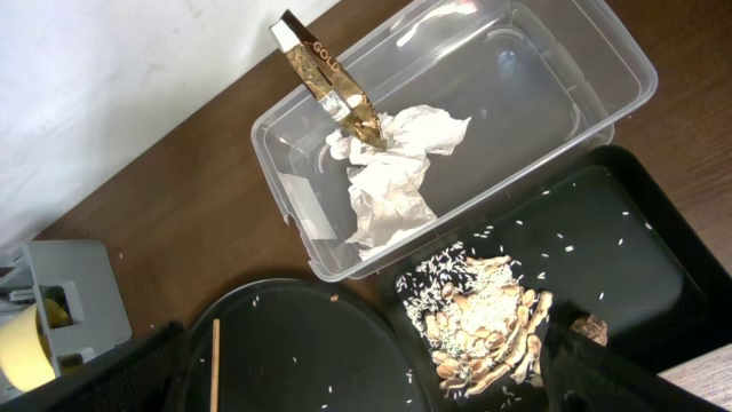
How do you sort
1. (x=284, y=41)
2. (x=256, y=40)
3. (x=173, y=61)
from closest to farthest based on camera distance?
(x=284, y=41), (x=173, y=61), (x=256, y=40)

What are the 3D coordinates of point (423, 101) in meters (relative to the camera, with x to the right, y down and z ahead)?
(0.071, -0.120, 0.429)

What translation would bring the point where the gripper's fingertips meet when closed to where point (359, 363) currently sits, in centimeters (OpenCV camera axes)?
(-0.3, 14.4, 32.5)

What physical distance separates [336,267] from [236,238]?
0.20m

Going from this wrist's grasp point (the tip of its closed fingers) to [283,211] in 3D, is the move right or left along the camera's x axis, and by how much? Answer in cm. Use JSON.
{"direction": "left", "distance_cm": 7.6}

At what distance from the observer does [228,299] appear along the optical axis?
1.557ft

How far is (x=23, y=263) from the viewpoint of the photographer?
0.53 meters

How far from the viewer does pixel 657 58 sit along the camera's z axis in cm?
36.4

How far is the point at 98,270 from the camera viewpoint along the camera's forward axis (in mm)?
544

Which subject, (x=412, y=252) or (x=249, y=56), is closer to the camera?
(x=412, y=252)

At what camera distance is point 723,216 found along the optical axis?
1.092 ft

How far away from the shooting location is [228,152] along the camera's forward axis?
0.52 m

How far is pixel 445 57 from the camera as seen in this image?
1.399 feet

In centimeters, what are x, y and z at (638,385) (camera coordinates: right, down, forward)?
(4.7, 3.1, 6.3)

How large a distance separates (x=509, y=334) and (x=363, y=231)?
0.602 ft

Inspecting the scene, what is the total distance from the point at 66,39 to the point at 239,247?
0.29 m

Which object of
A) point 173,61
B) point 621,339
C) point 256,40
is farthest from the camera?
point 256,40

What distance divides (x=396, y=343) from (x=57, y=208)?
580mm

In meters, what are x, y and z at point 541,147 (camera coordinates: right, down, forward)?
(0.186, -0.061, 0.384)

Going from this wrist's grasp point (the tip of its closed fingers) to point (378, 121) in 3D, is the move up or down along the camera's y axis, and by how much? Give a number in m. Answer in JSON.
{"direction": "up", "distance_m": 0.123}

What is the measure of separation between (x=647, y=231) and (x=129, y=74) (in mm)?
582

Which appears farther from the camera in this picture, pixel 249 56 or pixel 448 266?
pixel 249 56

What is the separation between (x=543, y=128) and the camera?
385 mm

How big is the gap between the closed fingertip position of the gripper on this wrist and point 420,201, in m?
0.30

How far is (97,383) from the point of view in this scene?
6.4 centimetres

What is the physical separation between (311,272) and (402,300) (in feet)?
0.38

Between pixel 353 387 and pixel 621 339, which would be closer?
pixel 621 339
